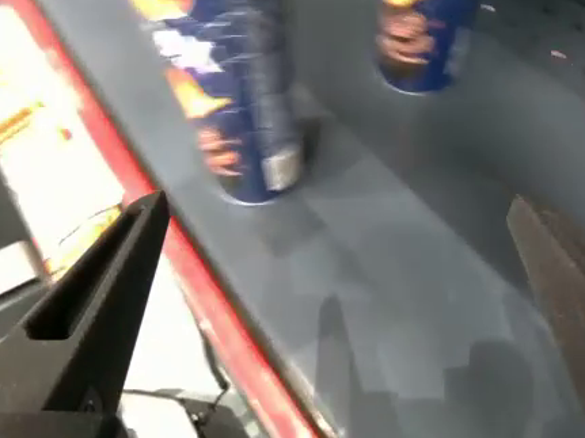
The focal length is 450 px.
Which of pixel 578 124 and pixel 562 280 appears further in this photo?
pixel 578 124

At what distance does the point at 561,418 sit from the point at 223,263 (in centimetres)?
21.4

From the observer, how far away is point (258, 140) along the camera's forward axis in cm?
24.5

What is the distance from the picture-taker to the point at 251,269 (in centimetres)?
29.0

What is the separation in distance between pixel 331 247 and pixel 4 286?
0.349 metres

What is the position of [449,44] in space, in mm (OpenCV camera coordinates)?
(112, -124, 310)

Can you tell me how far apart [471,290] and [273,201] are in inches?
5.55

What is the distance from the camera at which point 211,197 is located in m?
0.321

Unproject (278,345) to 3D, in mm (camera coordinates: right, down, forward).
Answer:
(-8, 75, 263)

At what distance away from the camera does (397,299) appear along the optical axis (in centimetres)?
27.1

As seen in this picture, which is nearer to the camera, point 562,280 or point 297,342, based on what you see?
point 562,280

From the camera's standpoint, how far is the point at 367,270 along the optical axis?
11.14 inches

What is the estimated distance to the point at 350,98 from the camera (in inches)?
14.31

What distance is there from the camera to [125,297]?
9.4 centimetres

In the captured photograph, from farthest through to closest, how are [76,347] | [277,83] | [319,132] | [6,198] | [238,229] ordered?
[6,198], [319,132], [238,229], [277,83], [76,347]

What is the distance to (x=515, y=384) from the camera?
240 mm

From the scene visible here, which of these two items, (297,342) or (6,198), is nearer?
(297,342)

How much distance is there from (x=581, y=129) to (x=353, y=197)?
186 millimetres

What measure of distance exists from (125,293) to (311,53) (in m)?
0.344

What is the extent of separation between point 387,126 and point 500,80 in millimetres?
107

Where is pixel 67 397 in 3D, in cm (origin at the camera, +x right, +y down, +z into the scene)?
(-3.6, 2.8, 7.1)

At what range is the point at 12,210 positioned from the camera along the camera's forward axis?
0.504 meters

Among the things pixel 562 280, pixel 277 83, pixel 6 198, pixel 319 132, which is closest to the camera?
pixel 562 280
